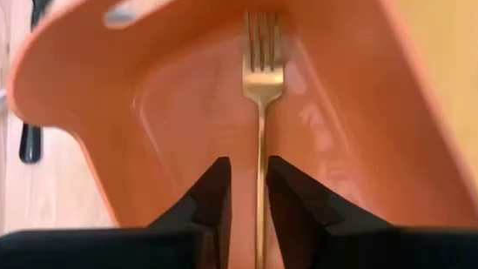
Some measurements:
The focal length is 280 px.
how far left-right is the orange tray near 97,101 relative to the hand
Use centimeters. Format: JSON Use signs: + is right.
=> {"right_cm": -7.7}
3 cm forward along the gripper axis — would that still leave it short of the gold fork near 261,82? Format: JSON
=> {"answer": true}
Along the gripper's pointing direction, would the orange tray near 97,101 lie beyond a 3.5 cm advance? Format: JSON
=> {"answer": true}
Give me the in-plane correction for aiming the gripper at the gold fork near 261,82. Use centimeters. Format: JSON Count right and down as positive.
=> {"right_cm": 1.4, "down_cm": -2.4}
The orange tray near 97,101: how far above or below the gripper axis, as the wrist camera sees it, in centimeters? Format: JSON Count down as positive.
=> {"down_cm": -1.6}
